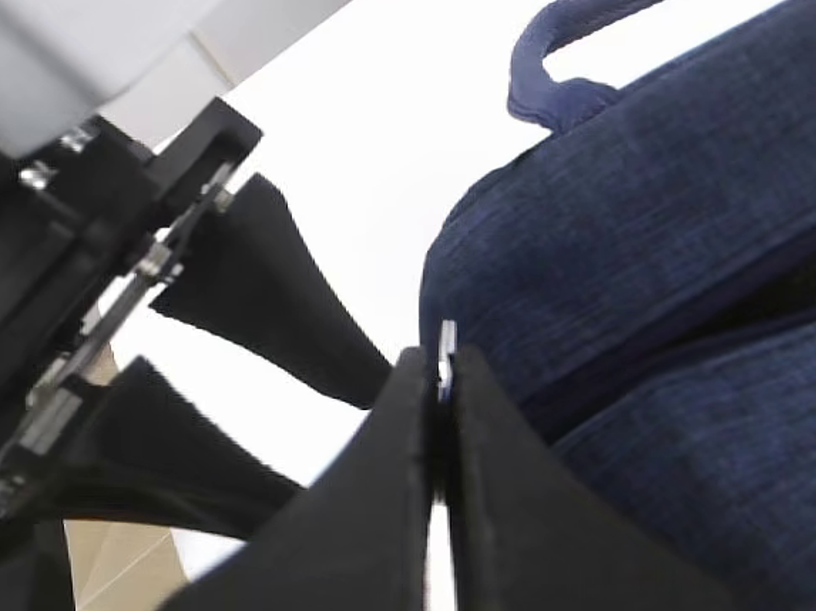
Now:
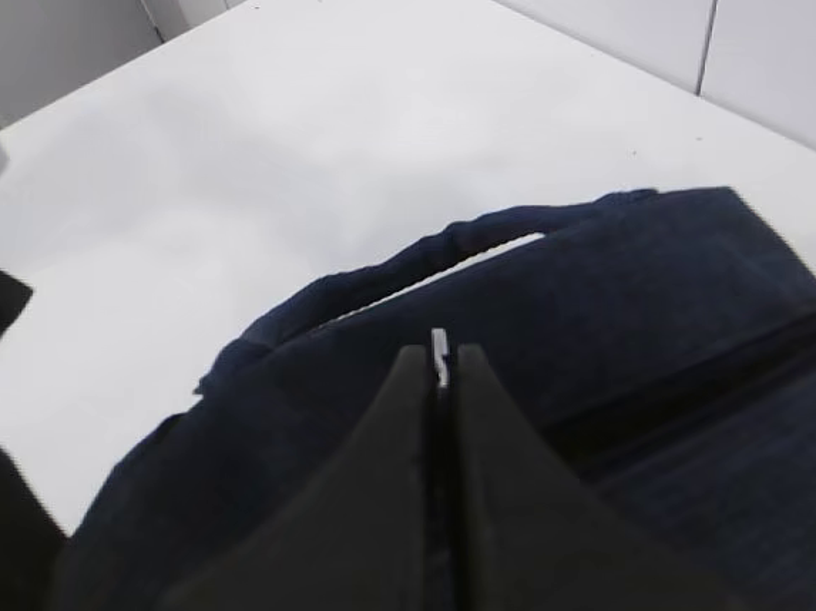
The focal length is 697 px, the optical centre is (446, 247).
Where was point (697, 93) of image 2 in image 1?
out of view
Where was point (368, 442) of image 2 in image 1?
on the gripper
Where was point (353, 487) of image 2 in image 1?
on the gripper
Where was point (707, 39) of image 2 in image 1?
out of view
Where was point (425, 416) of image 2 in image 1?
on the gripper
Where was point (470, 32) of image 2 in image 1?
out of view
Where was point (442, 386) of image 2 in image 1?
on the gripper
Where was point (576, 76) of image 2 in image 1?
out of view
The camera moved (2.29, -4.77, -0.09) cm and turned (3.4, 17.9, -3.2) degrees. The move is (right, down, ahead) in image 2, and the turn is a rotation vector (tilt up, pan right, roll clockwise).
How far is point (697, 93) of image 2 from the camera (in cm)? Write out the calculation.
Match in image 1: out of view, so can't triangulate
Depth ≈ 51.0 cm
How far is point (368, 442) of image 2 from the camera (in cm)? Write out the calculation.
Match in image 1: it moves with the camera, so can't triangulate
Depth ≈ 8.7 cm
